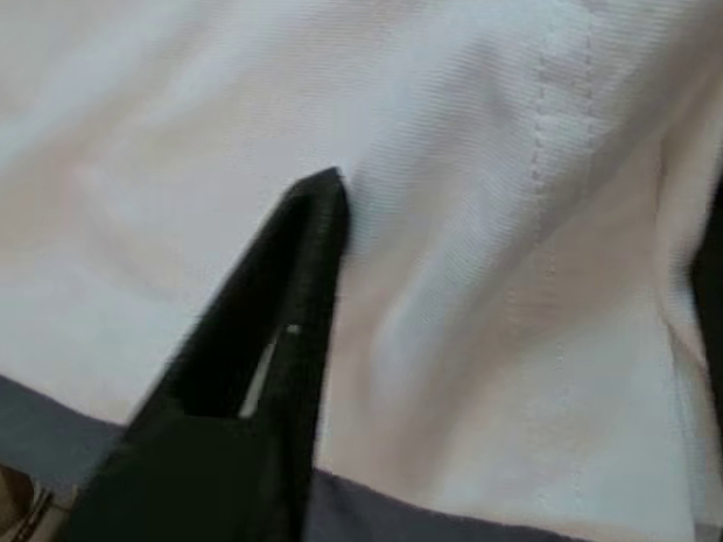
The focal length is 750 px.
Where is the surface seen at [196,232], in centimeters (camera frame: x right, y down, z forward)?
(-3.4, -0.8, 16.2)

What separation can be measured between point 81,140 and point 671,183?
129 millimetres

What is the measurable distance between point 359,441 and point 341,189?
0.048 meters

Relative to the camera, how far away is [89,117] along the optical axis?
0.168 metres

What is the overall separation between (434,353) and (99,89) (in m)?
0.095

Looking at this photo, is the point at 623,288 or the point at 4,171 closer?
the point at 623,288

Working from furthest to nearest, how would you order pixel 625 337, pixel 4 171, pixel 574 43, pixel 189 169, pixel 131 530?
pixel 4 171 → pixel 189 169 → pixel 625 337 → pixel 574 43 → pixel 131 530

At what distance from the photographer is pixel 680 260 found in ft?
0.327

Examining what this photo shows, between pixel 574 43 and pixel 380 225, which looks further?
pixel 380 225

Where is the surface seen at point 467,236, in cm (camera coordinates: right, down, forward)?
(1.5, -0.5, 10.7)

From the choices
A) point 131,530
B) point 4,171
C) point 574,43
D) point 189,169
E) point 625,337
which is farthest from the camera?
point 4,171

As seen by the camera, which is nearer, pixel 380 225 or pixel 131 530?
pixel 131 530

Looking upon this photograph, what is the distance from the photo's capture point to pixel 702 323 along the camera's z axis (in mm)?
98

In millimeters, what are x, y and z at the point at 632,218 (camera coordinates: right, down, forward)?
(37, -7, 100)

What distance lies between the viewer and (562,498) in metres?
0.129

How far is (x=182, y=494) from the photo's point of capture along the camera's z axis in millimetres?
73

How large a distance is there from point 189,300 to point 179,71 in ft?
0.163

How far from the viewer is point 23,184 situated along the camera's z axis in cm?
18.4

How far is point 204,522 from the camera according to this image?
70mm

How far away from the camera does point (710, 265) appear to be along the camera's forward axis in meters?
0.097

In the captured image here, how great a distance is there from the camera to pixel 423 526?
18.7 centimetres

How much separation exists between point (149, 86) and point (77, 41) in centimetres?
2.2

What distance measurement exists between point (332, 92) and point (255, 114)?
0.065ft
